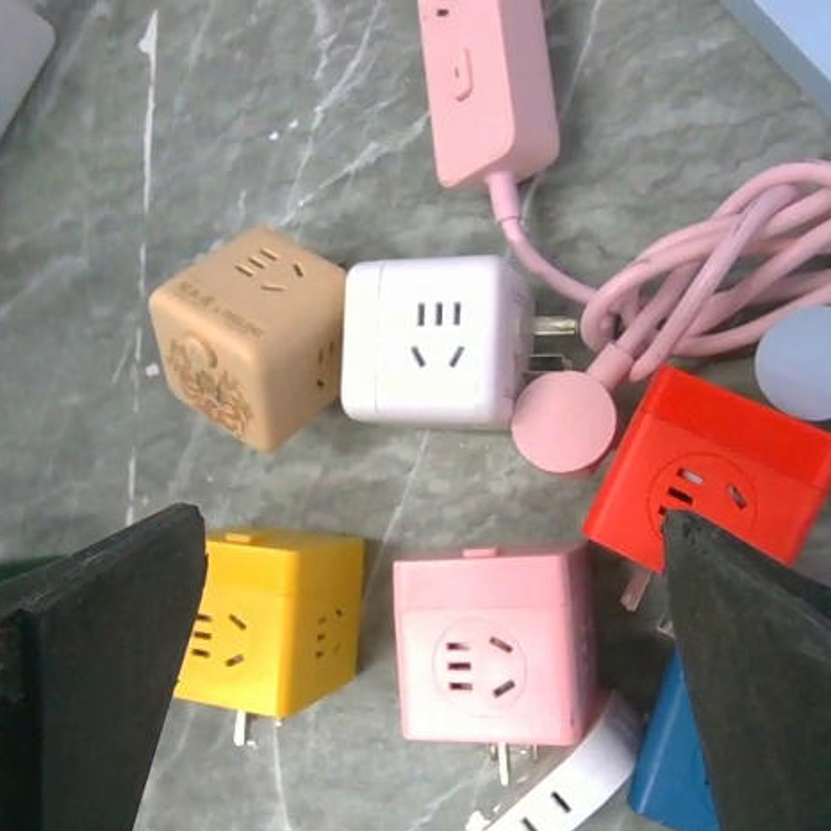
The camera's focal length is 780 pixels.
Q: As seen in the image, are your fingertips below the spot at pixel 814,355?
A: Yes.
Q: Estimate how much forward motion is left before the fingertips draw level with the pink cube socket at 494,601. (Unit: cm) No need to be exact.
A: Approximately 3 cm.
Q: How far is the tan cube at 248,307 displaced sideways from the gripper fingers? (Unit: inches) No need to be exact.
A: Left by 3 in.
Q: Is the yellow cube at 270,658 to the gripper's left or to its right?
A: Left.
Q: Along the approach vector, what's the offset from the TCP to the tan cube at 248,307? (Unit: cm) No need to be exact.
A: Approximately 12 cm.
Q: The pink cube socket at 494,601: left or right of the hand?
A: Right.
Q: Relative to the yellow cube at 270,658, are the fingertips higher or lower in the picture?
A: Higher.
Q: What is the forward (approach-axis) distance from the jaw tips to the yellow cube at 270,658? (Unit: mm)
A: Approximately 29 mm.
